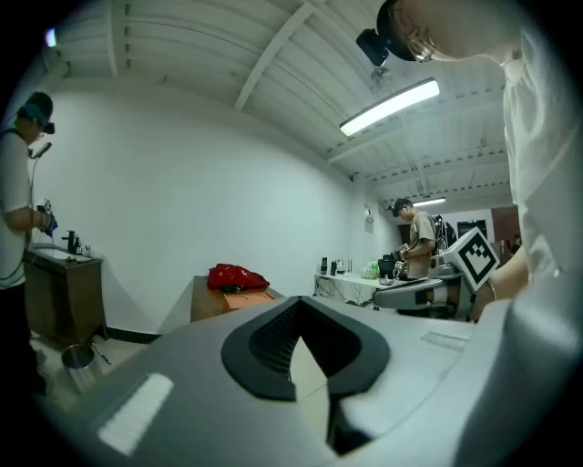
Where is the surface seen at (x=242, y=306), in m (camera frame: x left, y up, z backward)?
(0.216, -0.318, -0.525)

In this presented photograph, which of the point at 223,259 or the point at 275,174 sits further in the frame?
the point at 275,174

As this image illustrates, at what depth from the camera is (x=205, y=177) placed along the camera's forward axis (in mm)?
1127

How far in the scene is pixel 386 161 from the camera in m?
2.261

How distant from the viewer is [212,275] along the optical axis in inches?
36.85

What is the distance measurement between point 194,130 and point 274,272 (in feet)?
5.775

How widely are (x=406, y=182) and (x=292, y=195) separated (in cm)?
313.7

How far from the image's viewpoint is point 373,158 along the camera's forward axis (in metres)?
2.252

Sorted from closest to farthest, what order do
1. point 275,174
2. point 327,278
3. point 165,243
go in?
point 165,243, point 275,174, point 327,278

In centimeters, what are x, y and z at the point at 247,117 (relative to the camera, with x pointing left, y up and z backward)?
(58.6, 146.2, -139.7)

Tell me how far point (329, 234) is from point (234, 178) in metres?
1.593

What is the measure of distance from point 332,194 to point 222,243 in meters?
1.931

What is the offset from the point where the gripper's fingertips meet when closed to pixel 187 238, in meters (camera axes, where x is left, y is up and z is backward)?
(0.932, 0.000, -0.913)

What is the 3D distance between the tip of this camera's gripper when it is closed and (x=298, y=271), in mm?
1697

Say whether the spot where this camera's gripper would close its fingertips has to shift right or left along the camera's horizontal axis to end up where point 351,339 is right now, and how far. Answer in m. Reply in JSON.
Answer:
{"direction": "right", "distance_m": 0.021}

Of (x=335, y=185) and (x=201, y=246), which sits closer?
(x=201, y=246)

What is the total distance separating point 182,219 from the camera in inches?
39.52

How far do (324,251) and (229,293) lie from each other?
156.1 centimetres

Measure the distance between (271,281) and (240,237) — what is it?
0.609 m

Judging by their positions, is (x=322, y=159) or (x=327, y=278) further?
(x=322, y=159)

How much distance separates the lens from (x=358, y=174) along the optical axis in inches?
110.37

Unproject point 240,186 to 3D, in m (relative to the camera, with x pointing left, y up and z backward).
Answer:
(0.558, 0.479, -1.343)

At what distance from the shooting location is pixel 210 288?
0.831 metres

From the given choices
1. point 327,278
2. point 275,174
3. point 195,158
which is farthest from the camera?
point 327,278

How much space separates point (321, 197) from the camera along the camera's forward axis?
2.124 metres

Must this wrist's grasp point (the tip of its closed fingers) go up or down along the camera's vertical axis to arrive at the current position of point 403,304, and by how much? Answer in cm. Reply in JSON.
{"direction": "down", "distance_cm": 5.0}

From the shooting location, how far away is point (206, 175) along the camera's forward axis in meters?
1.133
